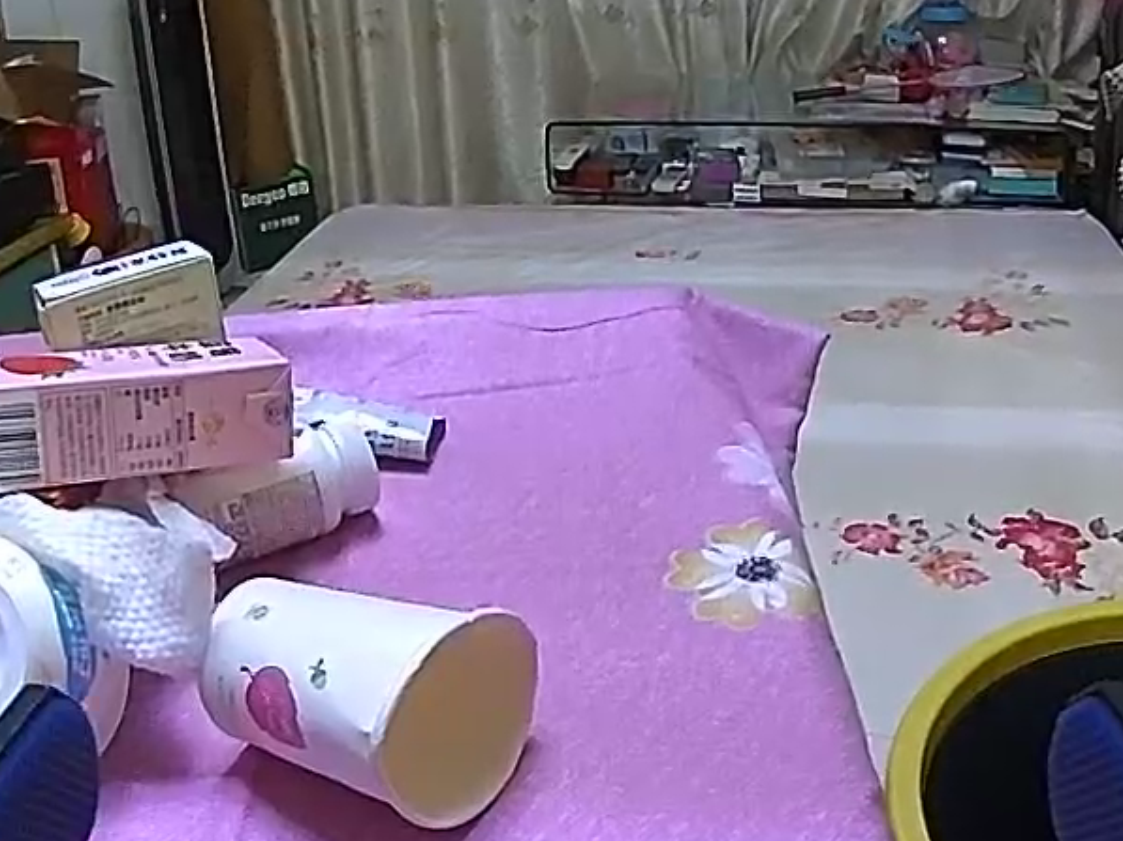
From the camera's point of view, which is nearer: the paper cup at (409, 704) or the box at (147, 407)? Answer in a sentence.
In the depth comparison of the paper cup at (409, 704) and the box at (147, 407), the closer one is the paper cup.
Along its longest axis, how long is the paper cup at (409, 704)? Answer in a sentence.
The maximum extent of the paper cup at (409, 704) is roughly 9.8 cm.
